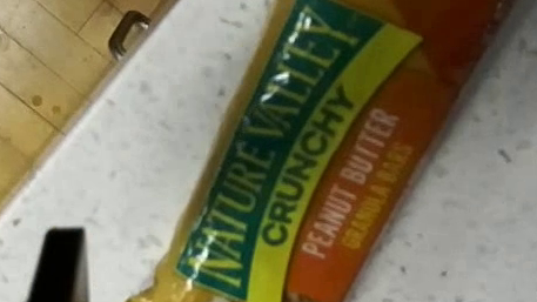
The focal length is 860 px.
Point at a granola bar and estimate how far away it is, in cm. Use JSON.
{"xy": [309, 146], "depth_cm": 17.3}
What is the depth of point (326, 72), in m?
0.167
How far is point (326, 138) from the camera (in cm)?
17.2
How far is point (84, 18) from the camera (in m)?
1.087
